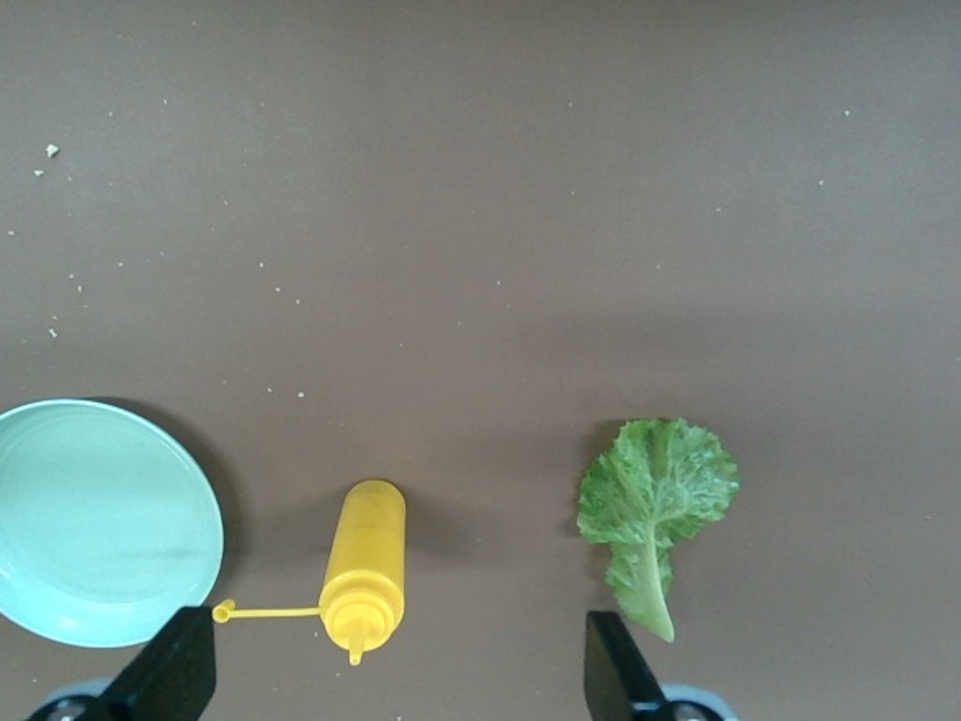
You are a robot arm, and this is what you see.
(1) If the goal is to get the green lettuce leaf farther from the photo's vertical midline, should I tap its left or right side?
(a) left
(b) right
Solution: a
(2) Is the green lettuce leaf lost if only the left half of the frame is kept?
(a) yes
(b) no
Solution: a
